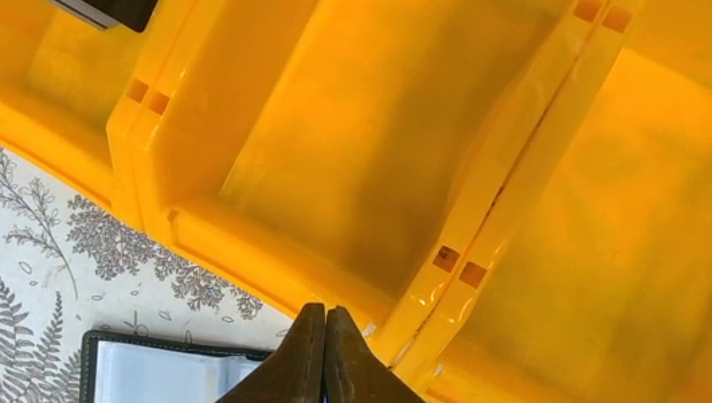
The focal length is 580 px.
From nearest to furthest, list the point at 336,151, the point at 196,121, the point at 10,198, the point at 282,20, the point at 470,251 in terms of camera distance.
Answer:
the point at 470,251 → the point at 196,121 → the point at 282,20 → the point at 336,151 → the point at 10,198

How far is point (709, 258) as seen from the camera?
250 mm

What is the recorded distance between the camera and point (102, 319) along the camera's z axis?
0.944 feet

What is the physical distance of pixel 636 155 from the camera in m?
0.256

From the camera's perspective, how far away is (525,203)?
0.185 meters

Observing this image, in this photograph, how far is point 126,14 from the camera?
0.279m

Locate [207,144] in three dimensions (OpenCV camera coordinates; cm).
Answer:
(-6.2, -2.3, 24.1)

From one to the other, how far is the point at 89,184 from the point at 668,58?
248 mm

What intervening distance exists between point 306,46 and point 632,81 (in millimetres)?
144

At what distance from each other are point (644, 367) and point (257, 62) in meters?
0.211

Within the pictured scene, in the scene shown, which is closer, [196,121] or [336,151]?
[196,121]

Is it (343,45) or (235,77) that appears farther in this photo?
(343,45)

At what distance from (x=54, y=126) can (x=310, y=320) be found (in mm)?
190

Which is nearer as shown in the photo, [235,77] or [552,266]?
[235,77]

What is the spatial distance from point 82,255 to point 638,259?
0.869 feet

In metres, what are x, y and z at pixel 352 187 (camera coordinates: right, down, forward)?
(-0.002, -0.006, 0.271)

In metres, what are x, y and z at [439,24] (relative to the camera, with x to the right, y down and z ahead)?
(0.037, -0.079, 0.270)

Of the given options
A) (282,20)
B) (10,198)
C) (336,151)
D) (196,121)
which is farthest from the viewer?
(10,198)

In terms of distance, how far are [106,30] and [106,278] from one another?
0.125 meters

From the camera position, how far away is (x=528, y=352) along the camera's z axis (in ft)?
0.843

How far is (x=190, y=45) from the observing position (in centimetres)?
20.3

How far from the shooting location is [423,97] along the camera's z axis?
0.883ft

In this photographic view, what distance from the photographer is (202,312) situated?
28.1cm
